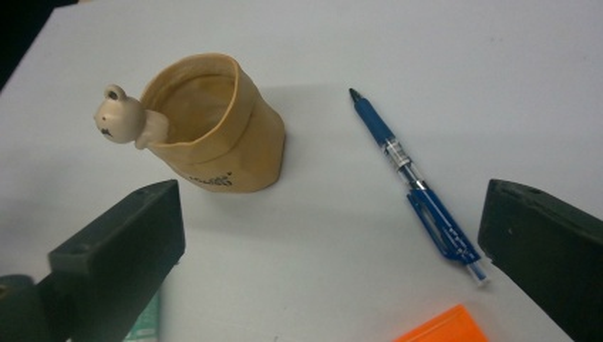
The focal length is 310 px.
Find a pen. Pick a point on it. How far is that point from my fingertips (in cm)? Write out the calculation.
Where the fingertips would meet: at (325, 194), depth ~ 11.2 cm
Pen: at (455, 247), depth ~ 16.0 cm
Forward = object depth - fingertip depth = 16.0 - 11.2 = 4.8 cm
Right of the fingertips ~ 7.2 cm
Down from the fingertips ~ 3.1 cm
Total distance = sqrt(forward**2 + right**2 + down**2) = sqrt(4.8**2 + 7.2**2 + 3.1**2) = 9.2 cm
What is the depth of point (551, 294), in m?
0.070
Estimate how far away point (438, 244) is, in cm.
16.7
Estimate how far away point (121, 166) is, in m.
0.297
